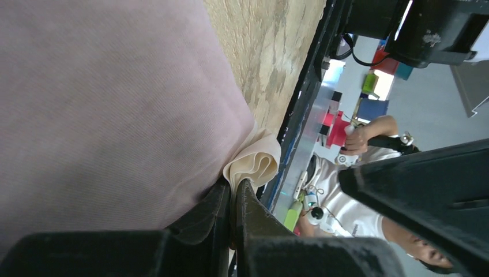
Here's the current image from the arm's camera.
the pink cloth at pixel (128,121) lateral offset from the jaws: 25 mm to the left.
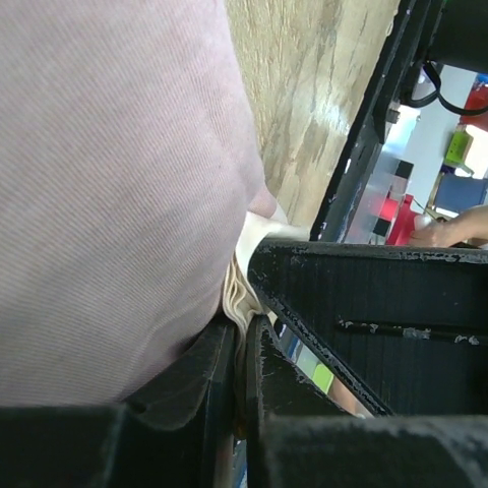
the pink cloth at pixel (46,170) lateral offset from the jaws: 22 mm to the left.
